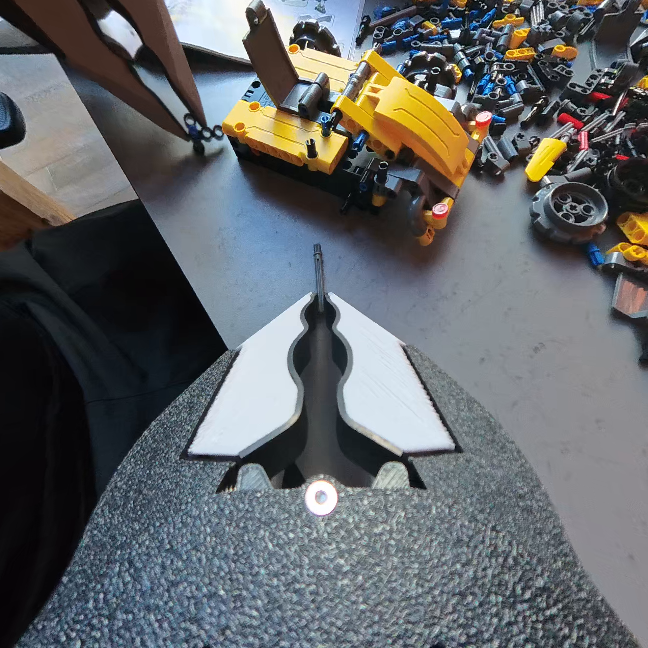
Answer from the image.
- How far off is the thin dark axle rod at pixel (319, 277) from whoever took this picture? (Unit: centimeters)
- approximately 15.6 cm
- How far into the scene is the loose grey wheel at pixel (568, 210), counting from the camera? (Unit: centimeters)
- approximately 15.4 cm
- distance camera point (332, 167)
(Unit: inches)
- approximately 5.9 in
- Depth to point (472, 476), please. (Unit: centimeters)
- approximately 5.9 cm
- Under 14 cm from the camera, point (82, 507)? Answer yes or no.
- no
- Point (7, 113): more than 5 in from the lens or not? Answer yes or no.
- yes
